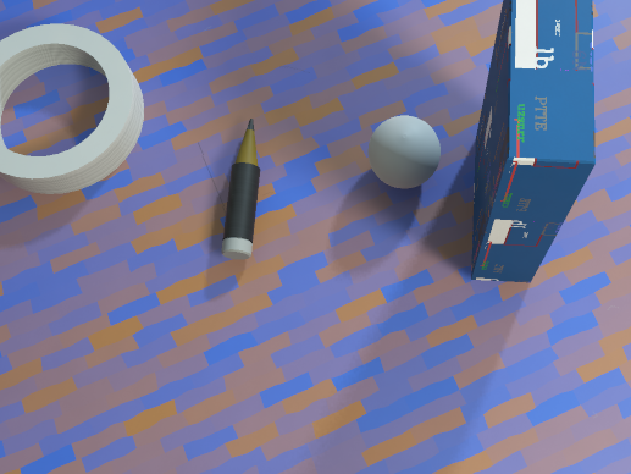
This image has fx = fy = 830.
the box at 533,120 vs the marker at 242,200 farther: The marker
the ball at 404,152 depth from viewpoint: 46.8 centimeters
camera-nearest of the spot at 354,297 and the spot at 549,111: The spot at 549,111
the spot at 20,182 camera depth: 51.4 centimeters
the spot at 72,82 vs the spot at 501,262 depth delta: 10.5 centimeters
